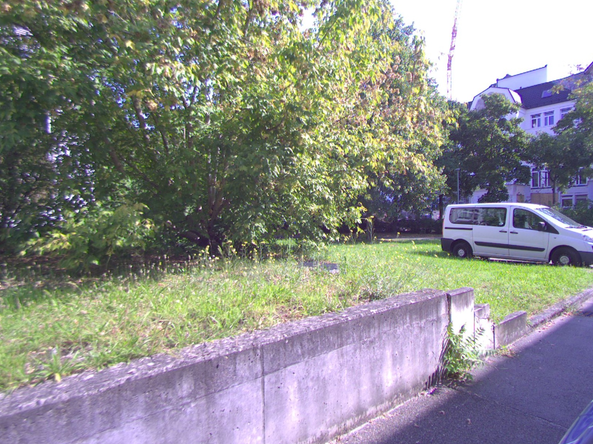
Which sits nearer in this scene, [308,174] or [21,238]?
[21,238]

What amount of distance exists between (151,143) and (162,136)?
81 centimetres

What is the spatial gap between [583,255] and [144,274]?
1074cm

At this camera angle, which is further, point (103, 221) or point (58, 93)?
point (103, 221)

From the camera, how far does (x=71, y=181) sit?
3935mm

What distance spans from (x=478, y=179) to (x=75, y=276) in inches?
1035

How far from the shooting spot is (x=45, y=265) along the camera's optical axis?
5.19 metres

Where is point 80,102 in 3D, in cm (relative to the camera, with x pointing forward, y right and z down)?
(370, -213, -114)

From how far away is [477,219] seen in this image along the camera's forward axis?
39.1 ft

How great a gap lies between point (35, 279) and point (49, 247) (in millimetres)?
811

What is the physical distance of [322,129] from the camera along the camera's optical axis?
4583 millimetres

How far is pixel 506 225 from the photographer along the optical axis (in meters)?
11.1

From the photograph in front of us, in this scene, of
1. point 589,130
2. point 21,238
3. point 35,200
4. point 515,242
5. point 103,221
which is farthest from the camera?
point 589,130

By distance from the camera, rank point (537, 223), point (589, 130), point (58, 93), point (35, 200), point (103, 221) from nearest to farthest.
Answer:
point (58, 93) → point (103, 221) → point (35, 200) → point (537, 223) → point (589, 130)

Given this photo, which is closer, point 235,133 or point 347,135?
point 347,135

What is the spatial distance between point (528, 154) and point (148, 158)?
87.5ft

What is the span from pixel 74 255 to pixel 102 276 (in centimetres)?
59

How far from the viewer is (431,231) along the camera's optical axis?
1107 inches

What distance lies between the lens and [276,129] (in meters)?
4.83

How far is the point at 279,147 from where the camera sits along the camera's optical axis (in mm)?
4541

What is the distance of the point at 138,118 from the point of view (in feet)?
18.4

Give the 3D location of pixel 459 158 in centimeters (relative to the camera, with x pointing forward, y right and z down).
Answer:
(2621, 1175, -440)

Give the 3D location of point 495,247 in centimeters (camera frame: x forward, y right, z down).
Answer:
(1139, 623, 78)
